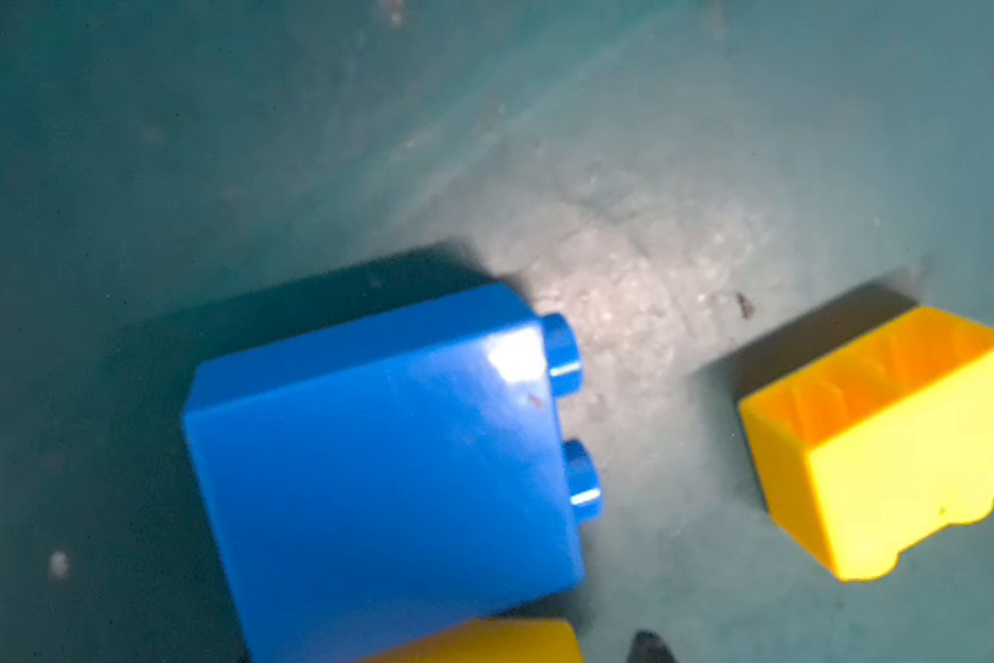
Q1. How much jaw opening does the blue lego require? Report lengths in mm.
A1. 38 millimetres

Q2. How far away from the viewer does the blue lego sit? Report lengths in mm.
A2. 80 millimetres

